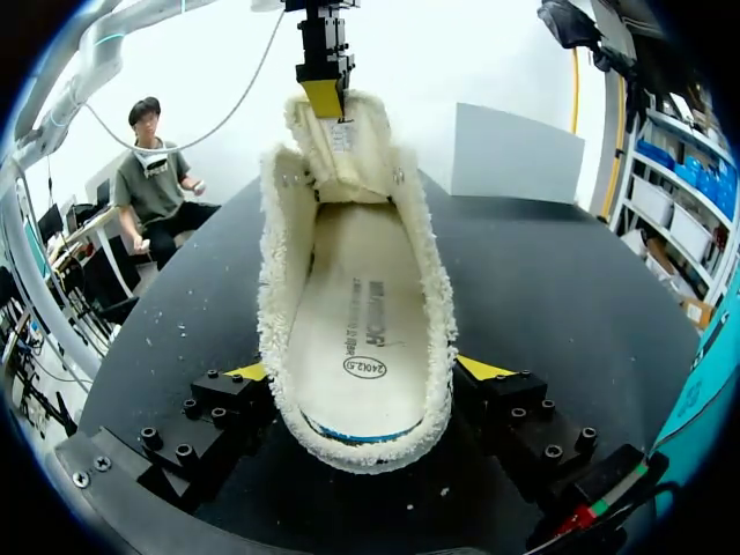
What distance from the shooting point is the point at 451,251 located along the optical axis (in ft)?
0.705

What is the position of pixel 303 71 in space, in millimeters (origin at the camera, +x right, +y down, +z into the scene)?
(-39, -117, 101)

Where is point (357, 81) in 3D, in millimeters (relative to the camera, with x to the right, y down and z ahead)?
(-72, -1121, 1100)

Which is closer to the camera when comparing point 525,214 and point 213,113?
point 525,214

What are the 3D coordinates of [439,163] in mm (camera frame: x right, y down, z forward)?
(112, -178, 355)

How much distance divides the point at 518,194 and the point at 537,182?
0.046 m

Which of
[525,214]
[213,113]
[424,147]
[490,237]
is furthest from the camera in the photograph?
[213,113]

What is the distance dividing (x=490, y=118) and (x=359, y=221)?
0.872 feet

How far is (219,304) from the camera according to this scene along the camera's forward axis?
166 millimetres

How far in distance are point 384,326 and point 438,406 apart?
5.6 centimetres

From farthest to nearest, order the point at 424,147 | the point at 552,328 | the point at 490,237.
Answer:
the point at 424,147
the point at 490,237
the point at 552,328

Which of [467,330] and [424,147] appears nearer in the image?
[467,330]

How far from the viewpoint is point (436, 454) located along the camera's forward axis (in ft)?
0.278

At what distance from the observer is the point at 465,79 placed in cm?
100.3

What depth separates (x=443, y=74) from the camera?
1016 millimetres

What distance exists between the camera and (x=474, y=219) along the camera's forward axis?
0.892 feet

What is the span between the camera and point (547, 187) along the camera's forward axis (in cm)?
32.9

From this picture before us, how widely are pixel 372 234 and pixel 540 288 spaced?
14.6 centimetres

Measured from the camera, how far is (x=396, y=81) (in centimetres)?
109.1

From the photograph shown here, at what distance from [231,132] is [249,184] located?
124.1cm

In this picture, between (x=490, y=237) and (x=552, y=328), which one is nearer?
(x=552, y=328)

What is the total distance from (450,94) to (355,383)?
1.575 m

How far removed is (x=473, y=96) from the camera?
1067 millimetres
